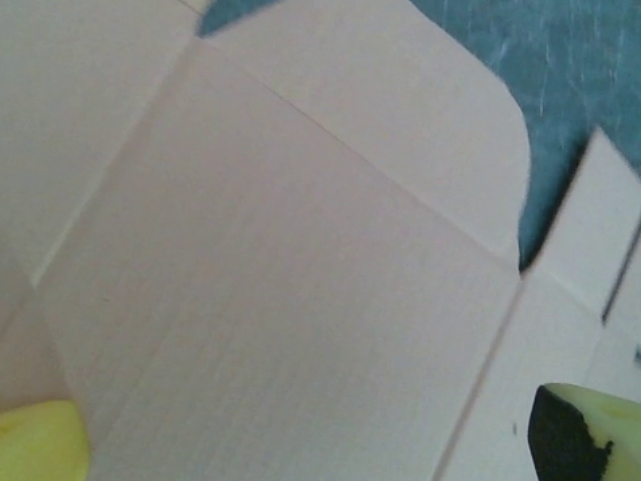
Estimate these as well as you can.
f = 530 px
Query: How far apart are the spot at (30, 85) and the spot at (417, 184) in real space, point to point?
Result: It's about 86 mm.
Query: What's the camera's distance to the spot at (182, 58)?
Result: Its depth is about 101 mm.
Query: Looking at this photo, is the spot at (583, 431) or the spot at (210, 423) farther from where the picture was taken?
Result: Looks like the spot at (210, 423).
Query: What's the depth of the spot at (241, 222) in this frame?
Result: Approximately 109 mm.
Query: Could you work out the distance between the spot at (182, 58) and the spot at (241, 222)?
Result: ~35 mm
